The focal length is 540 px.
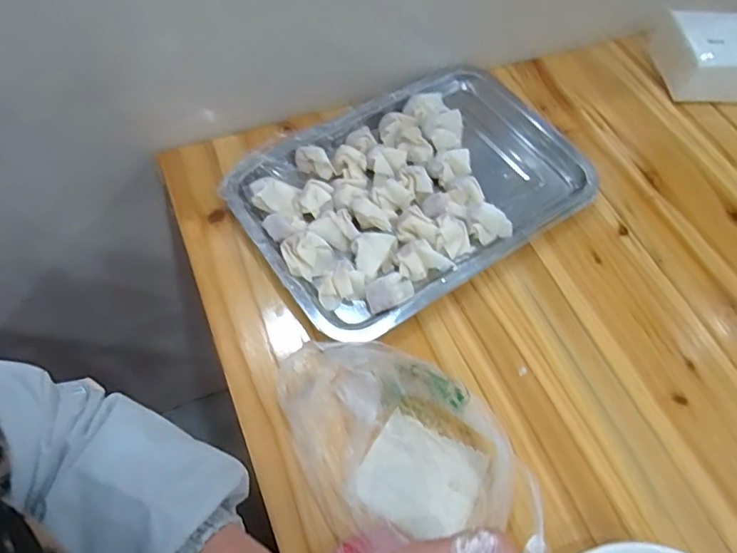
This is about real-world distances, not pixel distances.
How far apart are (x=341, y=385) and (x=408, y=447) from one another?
2.57 inches

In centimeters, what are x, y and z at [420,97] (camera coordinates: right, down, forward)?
(5.1, -17.5, 52.9)

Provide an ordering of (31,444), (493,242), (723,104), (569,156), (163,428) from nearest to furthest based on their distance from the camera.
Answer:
(31,444) → (163,428) → (493,242) → (569,156) → (723,104)

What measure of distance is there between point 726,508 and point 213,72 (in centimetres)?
52.4

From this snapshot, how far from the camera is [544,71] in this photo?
23.35 inches

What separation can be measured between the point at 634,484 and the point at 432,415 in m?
0.15

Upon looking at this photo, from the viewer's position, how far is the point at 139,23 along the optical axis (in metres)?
0.40

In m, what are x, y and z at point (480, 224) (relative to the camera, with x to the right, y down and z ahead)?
(0.096, -0.045, 0.463)

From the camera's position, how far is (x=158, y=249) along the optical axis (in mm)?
627

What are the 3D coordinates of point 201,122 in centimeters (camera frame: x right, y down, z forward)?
(-15.6, -14.4, 50.4)

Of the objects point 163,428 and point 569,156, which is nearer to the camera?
point 163,428

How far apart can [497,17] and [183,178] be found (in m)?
0.34

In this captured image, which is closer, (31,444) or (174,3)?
(31,444)

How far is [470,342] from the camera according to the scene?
0.44 metres

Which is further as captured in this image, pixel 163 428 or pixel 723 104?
pixel 723 104

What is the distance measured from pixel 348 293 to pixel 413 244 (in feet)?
0.22

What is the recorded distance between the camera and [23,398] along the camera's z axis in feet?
0.99

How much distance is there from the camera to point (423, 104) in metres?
0.53

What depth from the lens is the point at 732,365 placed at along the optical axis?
1.439ft

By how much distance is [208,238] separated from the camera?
0.46m

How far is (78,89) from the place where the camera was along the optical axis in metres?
0.43

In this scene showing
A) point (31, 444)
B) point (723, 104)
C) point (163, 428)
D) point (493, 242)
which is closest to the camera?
point (31, 444)
